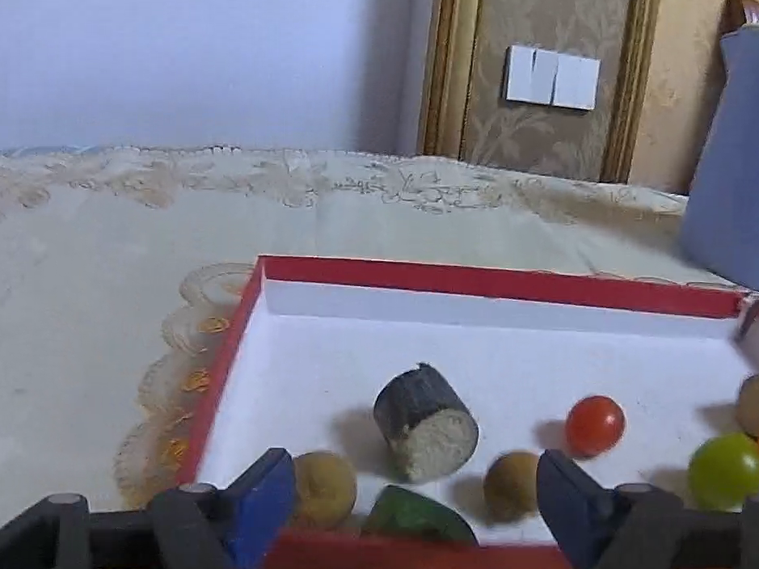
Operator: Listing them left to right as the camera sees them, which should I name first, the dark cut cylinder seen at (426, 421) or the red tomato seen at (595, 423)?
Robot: the dark cut cylinder
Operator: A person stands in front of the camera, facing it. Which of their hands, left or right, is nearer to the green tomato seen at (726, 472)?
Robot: left
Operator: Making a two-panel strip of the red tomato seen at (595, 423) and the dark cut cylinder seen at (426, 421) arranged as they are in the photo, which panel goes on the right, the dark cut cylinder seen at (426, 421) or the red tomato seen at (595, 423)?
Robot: the red tomato
